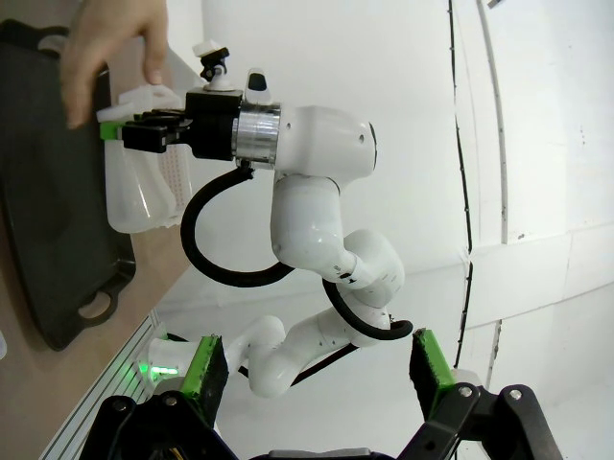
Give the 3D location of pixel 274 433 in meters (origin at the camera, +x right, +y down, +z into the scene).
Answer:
(-0.189, 1.186, 1.831)

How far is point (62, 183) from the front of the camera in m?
0.395

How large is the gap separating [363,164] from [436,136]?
1155 millimetres

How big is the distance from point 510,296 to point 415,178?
35.10 inches

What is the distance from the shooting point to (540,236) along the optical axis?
62.00 inches

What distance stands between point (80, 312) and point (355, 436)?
194.9cm

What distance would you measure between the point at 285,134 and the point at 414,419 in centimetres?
204.1

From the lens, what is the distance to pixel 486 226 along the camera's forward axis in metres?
1.544

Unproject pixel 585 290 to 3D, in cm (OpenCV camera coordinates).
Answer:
(179.4, 36.3, 170.0)

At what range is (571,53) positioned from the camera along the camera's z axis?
1.309m

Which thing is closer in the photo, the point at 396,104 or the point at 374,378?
the point at 396,104

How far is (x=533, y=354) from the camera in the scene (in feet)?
5.907

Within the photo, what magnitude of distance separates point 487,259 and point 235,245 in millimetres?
1240

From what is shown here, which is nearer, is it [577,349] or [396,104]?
[396,104]

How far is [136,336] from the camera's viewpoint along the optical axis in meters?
0.840

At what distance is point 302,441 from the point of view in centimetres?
185.8

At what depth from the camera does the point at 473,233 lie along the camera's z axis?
1550 millimetres

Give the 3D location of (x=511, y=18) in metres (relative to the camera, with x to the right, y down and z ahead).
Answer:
(1.019, -1.072, 1.269)

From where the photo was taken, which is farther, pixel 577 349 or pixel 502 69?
pixel 577 349

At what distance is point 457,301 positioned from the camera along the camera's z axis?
164.7 centimetres

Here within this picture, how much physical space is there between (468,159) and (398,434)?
1.673m
